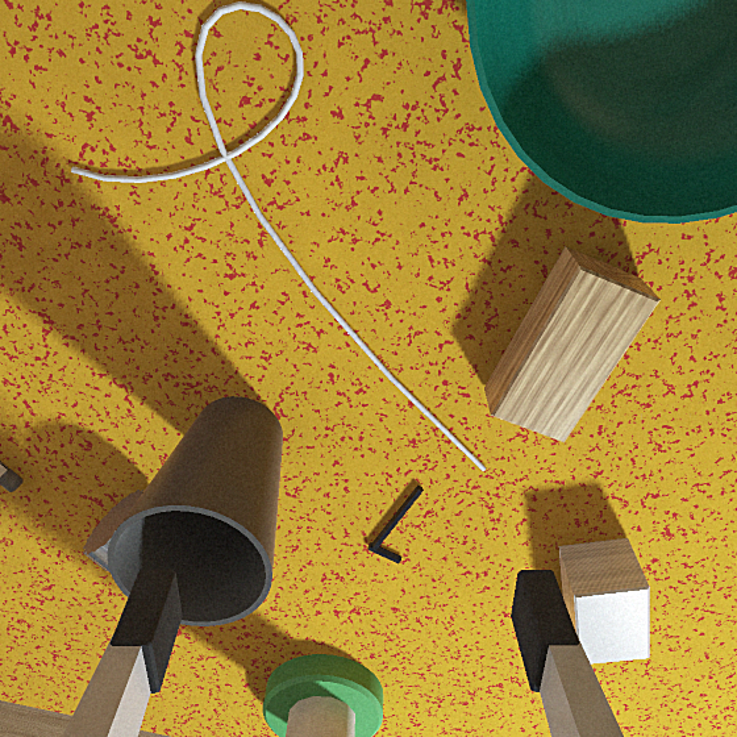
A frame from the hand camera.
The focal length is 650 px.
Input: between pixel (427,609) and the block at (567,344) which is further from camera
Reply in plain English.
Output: The farther one is pixel (427,609).
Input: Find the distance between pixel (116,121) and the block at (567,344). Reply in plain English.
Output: It's about 23.9cm.
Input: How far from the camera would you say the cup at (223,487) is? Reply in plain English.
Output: That's 29.5cm.
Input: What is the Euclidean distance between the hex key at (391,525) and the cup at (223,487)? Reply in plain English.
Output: About 15.0cm.
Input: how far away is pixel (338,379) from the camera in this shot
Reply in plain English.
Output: It's about 36.9cm away.
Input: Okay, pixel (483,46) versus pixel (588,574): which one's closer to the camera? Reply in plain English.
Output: Looks like pixel (483,46).
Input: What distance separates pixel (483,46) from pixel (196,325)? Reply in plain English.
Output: Looks like 20.0cm.
